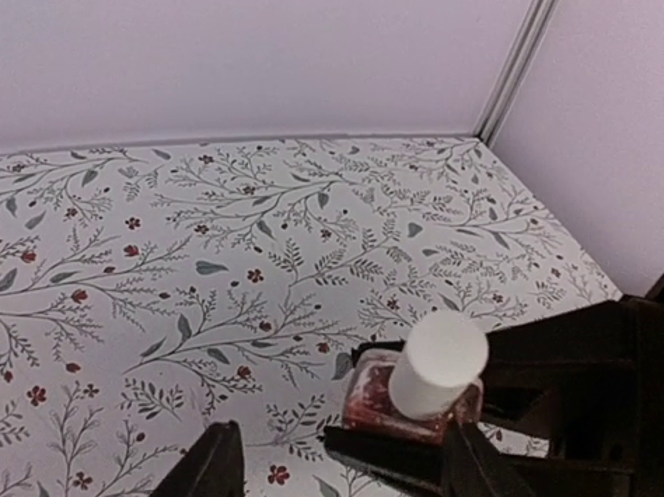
Left or right: which way must the jaws travel to line up with the small bottle?
[A] left
[B] right
-> B
By how much, and which way, is the white cap at (444, 356) off to the side of the gripper?
-> right: 1.9 cm
Estimate how far from the lens the white cap at (444, 356) is.
[A] 5.8 cm
[B] 8.5 cm
-> B
How far off is the small bottle from whoever took this picture?
[A] 15.9 cm
[B] 9.2 cm
[C] 27.7 cm
[D] 48.1 cm
-> B
